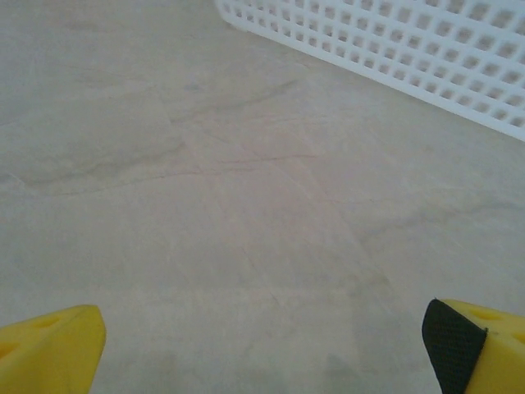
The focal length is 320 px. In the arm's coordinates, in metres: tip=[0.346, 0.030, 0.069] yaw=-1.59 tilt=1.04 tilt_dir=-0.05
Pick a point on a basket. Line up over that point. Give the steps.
Basket: pixel (453, 53)
Where the gripper would land: (257, 350)
Gap right in the picture ≈ 0.107 m
Gap up in the picture ≈ 0.143 m
Picture right, in the arm's axes = (cos(yaw), sin(yaw)) = (cos(-1.59), sin(-1.59)) = (-0.019, -1.000)
Picture up, in the arm's axes = (-sin(yaw), cos(yaw)) = (1.000, -0.019)
Move = gap right × picture right + gap up × picture up = 0.107 × (-0.019, -1.000) + 0.143 × (1.000, -0.019) = (0.141, -0.110) m
Target = tip + move = (0.346, 0.030) + (0.141, -0.110) = (0.487, -0.080) m
Length of the move = √(0.141² + (-0.110)²) = 0.179 m
Already lined up (within 0.02 m)? 0.179 ≥ 0.02, so no
